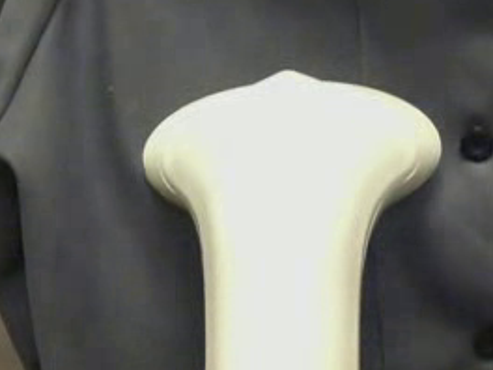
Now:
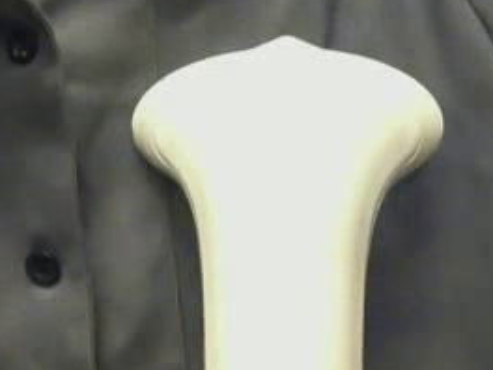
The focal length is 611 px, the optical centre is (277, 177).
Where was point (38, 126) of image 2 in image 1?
[474, 23]
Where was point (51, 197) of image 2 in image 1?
out of view
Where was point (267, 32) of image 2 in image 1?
out of view
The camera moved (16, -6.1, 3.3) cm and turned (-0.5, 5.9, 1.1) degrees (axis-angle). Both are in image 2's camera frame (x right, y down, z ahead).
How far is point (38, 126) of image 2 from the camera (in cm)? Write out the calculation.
Match in image 1: (474, 23)
Lens distortion: too large to triangulate
Estimated depth: about 23.3 cm
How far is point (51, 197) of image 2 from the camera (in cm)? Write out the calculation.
Match in image 1: out of view, so can't triangulate
Estimated depth: about 23.4 cm
